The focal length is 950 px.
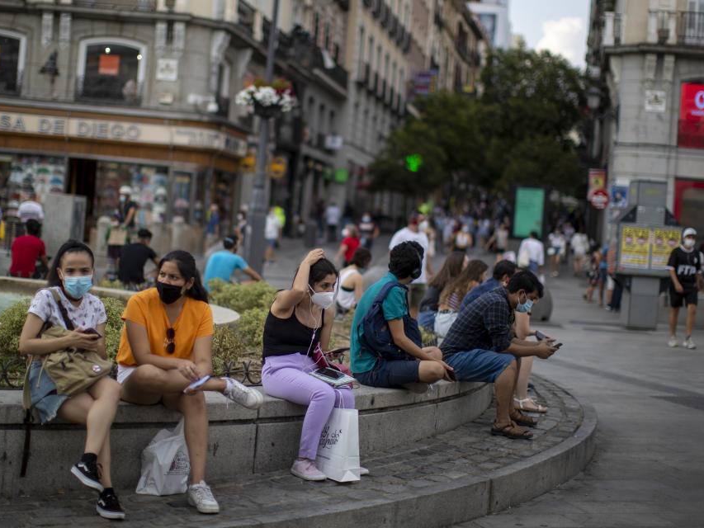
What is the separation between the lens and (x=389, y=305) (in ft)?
21.0

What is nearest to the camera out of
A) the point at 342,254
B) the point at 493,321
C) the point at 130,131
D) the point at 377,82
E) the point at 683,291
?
the point at 493,321

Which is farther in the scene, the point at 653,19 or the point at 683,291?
the point at 653,19

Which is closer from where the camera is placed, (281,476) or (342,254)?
(281,476)

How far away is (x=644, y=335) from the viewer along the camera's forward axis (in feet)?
54.8

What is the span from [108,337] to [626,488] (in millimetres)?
3815

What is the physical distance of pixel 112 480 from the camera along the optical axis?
16.8 ft

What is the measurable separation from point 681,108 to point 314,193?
64.7 ft

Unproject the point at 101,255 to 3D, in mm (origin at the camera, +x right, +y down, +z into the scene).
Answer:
(-6125, -212, 23003)

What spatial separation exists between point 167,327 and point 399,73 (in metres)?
57.5

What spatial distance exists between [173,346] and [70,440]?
29.1 inches

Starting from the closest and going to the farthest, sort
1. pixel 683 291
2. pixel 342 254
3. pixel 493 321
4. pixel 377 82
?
1. pixel 493 321
2. pixel 683 291
3. pixel 342 254
4. pixel 377 82

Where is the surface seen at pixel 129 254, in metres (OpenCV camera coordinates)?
(-3.07, -0.13, 12.97)

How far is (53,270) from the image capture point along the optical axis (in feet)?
16.5

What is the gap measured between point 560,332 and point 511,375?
9803 millimetres

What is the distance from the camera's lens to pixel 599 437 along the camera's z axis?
8251 mm

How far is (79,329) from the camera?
4.88 metres

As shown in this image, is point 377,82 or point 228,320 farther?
point 377,82

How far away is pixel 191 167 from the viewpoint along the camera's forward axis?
30.3 meters

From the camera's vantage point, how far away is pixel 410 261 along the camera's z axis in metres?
6.52

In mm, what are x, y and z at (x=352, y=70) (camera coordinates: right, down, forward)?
(41, -10012, 48977)

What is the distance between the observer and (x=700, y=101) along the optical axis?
1222 inches

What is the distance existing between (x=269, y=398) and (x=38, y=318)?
1.51 m
